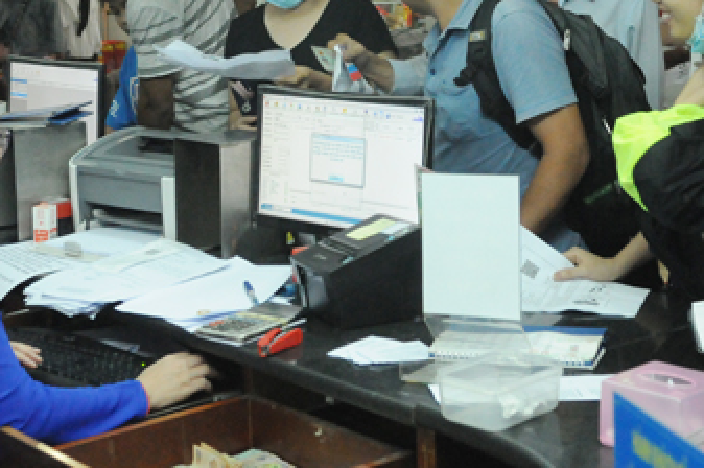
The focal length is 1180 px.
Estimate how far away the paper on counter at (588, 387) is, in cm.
179.2
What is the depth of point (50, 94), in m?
3.688
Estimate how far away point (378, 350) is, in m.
2.000
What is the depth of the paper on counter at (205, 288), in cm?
236.3
